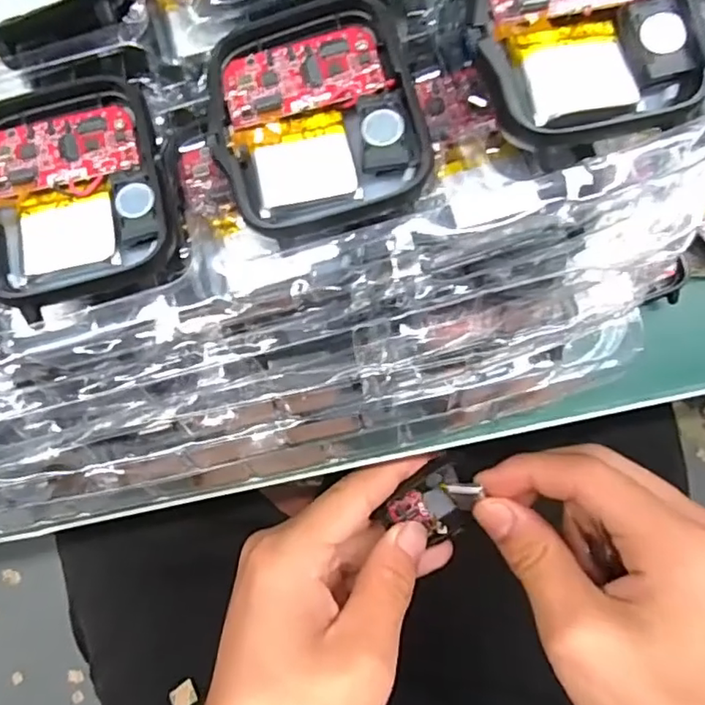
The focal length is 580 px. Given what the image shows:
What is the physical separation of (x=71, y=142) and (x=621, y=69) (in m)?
0.105

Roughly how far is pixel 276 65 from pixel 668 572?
201 mm

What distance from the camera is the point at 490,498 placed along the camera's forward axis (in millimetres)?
251

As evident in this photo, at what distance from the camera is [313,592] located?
0.715 ft

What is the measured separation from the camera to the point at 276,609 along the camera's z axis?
0.693 feet

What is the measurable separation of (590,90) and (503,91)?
0.056ft

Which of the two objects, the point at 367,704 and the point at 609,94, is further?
the point at 367,704

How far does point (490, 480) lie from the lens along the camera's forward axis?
0.250m

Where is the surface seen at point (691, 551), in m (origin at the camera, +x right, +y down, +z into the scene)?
(0.109, 0.064, 0.209)

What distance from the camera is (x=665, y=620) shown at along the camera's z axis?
0.208 m

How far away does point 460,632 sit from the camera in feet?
1.266

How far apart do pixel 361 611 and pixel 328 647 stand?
0.019m

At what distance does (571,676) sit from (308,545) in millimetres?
101

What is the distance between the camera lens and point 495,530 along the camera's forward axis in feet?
0.824

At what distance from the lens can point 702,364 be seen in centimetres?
20.8

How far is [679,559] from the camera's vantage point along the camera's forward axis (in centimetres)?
20.9

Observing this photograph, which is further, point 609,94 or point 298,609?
point 298,609

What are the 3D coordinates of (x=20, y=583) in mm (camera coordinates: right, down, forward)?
(-514, 351, 854)

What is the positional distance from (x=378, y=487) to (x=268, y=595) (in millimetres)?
60

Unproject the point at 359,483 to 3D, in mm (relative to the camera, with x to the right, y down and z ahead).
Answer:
(0, 51, 237)
